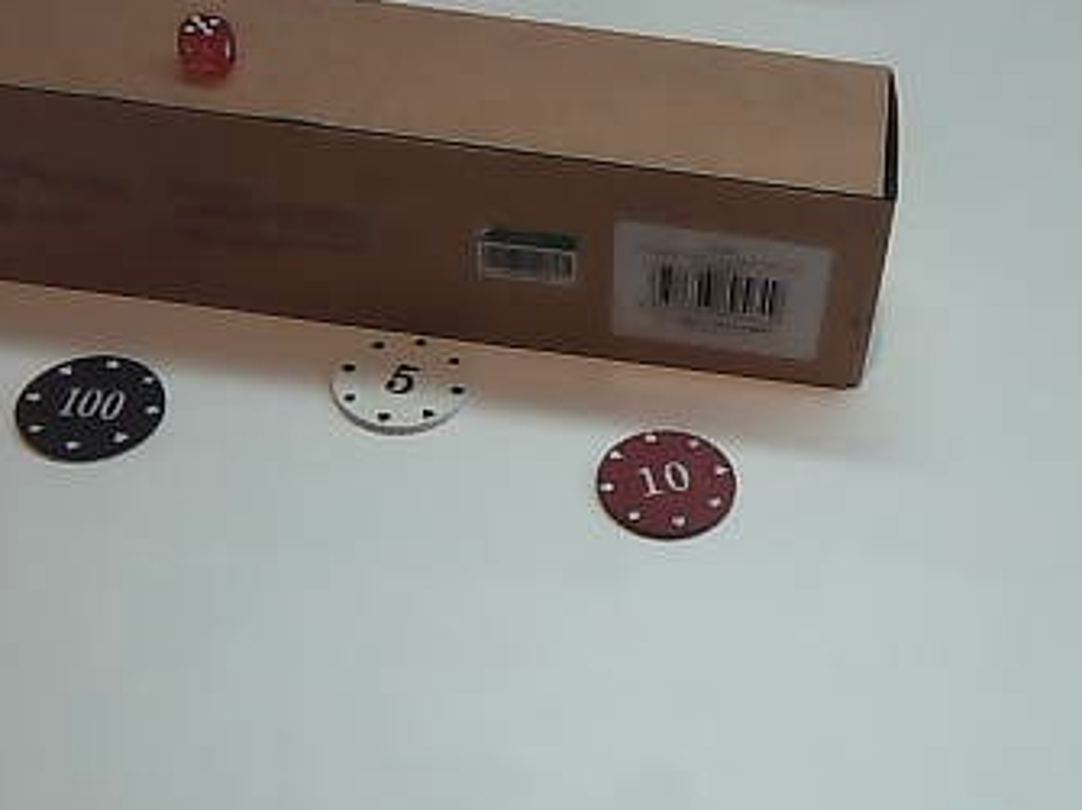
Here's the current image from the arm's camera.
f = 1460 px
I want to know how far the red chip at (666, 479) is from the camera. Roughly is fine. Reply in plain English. The camera sees the red chip at (666, 479) at a depth of 0.41 metres.
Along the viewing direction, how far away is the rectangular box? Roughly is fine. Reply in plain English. Along the camera's viewing axis, the rectangular box is 0.39 metres out.
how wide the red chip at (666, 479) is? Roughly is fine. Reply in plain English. The red chip at (666, 479) is roughly 0.04 metres across.
